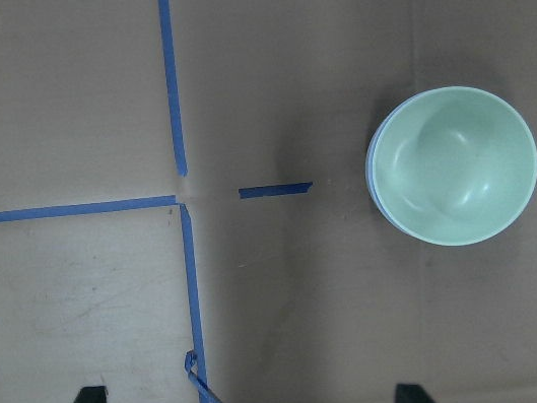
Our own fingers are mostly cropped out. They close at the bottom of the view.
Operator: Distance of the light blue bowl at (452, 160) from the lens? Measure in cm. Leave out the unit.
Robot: 46.0
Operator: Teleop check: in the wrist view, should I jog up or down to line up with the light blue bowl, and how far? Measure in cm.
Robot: 8.4 up
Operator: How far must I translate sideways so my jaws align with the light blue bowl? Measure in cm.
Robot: 21.8 to the right
